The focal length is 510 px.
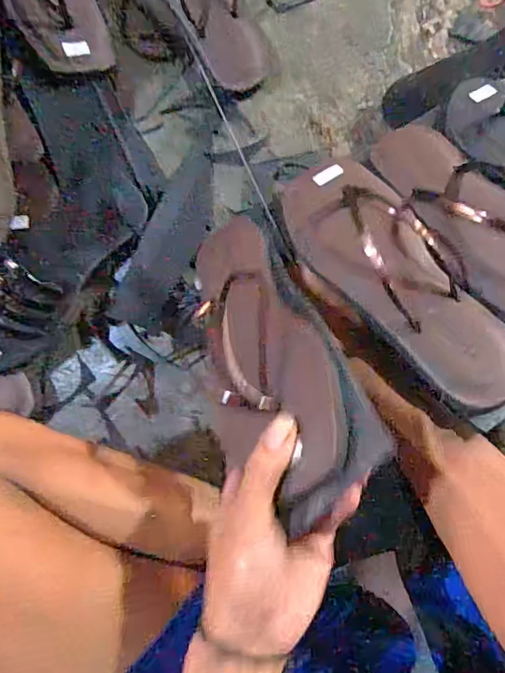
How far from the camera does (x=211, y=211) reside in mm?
562

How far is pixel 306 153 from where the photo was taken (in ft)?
1.806

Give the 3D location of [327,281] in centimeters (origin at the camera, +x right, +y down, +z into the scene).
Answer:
(5.7, -4.1, 37.7)

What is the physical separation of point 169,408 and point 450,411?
0.322m

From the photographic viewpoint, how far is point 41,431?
38.9 cm

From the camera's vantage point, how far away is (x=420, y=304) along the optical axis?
1.136 ft

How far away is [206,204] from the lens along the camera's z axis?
0.562 metres

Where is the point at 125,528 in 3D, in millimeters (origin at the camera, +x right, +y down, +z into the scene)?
(-88, 136, 378)

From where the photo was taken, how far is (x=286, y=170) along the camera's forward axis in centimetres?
54.7

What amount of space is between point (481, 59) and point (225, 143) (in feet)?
0.930

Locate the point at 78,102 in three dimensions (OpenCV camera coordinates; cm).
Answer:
(-17.7, -24.2, 54.5)

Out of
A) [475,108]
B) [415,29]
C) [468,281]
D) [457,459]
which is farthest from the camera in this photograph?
[415,29]

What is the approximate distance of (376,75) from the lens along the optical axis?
0.548m

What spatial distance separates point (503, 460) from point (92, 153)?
0.481 m

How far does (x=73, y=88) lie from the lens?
542mm

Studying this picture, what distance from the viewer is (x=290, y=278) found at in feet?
1.264

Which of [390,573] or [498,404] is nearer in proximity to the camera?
[498,404]

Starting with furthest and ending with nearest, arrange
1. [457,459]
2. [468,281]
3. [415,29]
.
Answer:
[415,29] > [468,281] > [457,459]

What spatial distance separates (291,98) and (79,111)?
8.76 inches

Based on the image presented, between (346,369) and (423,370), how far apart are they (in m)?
0.054

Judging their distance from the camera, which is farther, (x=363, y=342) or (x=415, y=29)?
(x=415, y=29)

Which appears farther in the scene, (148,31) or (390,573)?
(148,31)

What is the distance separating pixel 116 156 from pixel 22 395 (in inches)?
10.47
